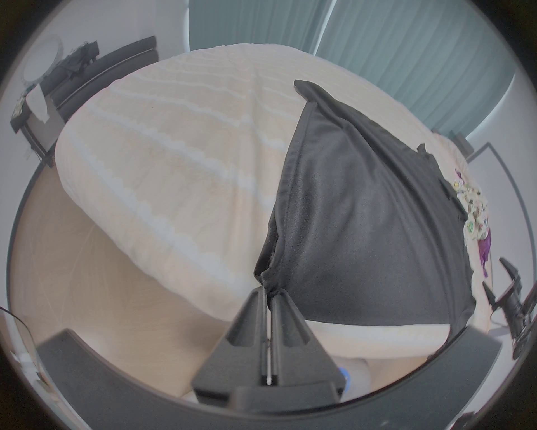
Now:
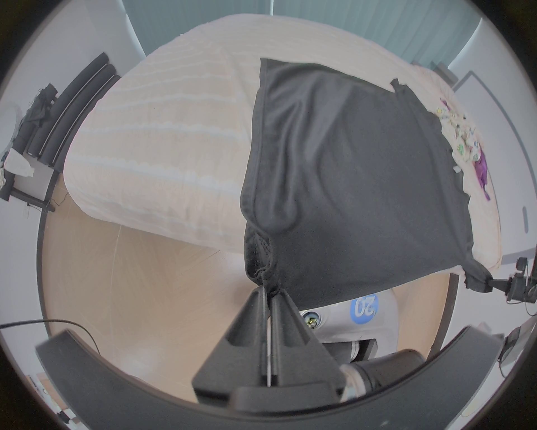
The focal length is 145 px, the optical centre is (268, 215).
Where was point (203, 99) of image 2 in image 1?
[203, 113]
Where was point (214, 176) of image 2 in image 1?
[170, 221]
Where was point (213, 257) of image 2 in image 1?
hidden
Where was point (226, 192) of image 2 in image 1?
[178, 251]
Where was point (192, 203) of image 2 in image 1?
[138, 247]
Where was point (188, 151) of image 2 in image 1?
[154, 174]
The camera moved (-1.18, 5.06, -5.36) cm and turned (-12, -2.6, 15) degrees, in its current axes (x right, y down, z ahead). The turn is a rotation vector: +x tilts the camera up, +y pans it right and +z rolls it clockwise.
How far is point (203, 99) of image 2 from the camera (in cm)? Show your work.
In image 1: (203, 113)
Lens distortion: too large to triangulate
Depth by eye ≈ 20.0 cm
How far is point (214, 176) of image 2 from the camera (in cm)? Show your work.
In image 1: (170, 221)
Lens distortion: too large to triangulate
Depth by eye ≈ 17.0 cm
